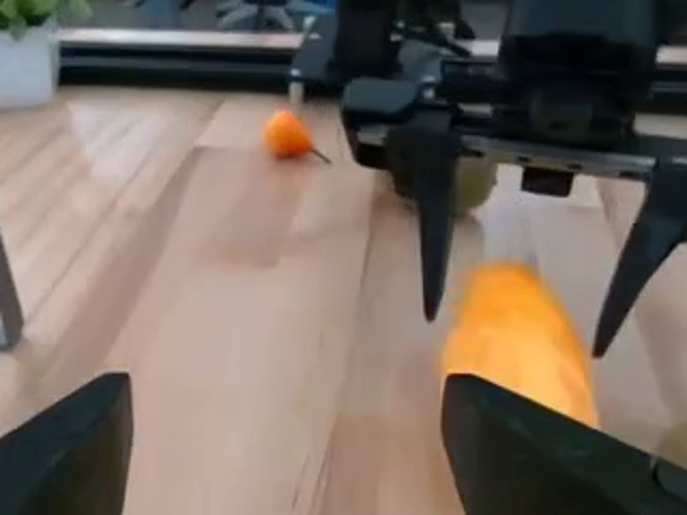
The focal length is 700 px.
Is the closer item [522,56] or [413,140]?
[522,56]

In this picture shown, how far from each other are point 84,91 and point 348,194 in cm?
30.6

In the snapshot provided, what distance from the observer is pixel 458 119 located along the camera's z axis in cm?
31.1

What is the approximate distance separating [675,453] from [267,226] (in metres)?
0.253

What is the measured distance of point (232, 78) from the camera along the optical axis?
2.034 feet

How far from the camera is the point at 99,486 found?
0.270 feet

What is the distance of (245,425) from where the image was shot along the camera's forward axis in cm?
28.6

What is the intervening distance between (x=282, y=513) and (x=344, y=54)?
0.434 meters

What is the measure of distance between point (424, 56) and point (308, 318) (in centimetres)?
34.9

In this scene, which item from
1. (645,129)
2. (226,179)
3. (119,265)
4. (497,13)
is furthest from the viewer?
(497,13)

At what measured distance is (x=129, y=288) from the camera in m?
0.363

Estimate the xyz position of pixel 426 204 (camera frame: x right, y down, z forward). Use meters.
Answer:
(0.034, -0.022, 0.309)

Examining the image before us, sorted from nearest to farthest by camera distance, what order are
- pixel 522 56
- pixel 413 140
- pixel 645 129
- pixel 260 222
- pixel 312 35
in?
pixel 522 56, pixel 413 140, pixel 260 222, pixel 645 129, pixel 312 35

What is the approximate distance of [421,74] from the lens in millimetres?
598

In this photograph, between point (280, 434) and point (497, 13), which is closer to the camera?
point (280, 434)

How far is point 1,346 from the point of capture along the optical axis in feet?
1.036

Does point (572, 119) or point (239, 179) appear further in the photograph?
point (239, 179)

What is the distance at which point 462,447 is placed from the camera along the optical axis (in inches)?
4.02

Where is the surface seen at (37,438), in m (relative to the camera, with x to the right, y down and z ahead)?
(-0.035, 0.021, 0.075)

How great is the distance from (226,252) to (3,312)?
13.4 centimetres

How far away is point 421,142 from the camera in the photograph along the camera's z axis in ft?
0.996

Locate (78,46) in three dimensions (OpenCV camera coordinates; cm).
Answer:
(-26.3, -21.1, 66.6)

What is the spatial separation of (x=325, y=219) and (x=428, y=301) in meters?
0.144
